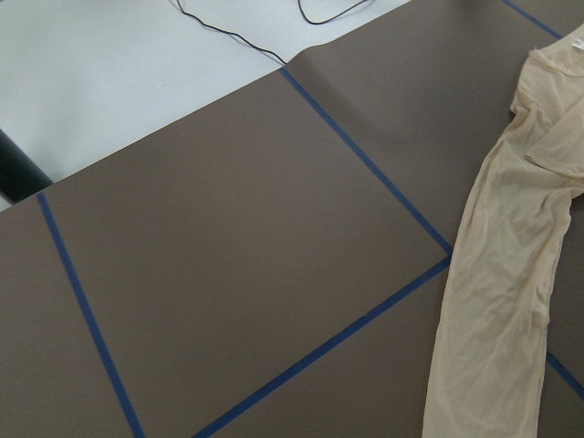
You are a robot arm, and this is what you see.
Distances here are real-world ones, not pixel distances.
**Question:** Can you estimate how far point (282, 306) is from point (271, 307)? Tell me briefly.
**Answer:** Straight-line distance, point (271, 307) to point (282, 306): 0.5 in.

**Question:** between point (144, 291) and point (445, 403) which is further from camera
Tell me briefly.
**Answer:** For point (144, 291) versus point (445, 403), the deeper object is point (144, 291).

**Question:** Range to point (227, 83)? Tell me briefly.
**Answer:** The camera sees point (227, 83) at a depth of 32.1 in.

